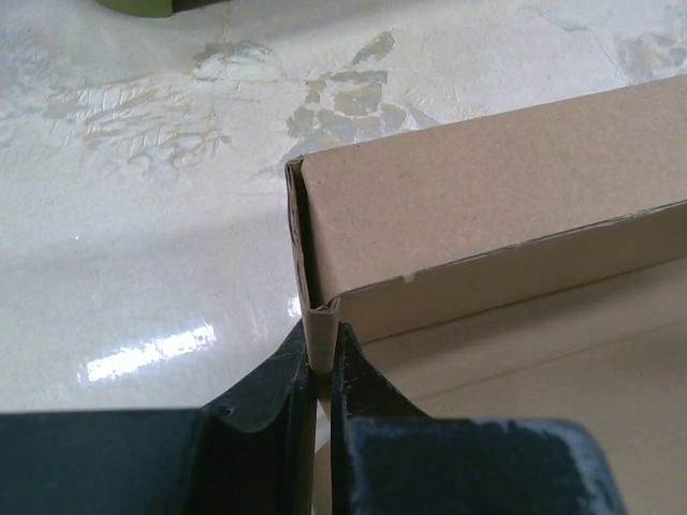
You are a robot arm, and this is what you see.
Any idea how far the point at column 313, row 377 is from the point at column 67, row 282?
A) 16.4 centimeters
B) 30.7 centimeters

A

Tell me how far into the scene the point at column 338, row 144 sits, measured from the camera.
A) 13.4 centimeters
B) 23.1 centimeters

B

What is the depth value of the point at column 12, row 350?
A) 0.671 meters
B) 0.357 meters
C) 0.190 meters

C

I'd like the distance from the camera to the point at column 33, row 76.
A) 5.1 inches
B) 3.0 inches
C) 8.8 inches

C

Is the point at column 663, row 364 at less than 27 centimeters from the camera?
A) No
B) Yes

B

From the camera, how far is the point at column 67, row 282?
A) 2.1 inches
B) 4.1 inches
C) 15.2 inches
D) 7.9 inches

D

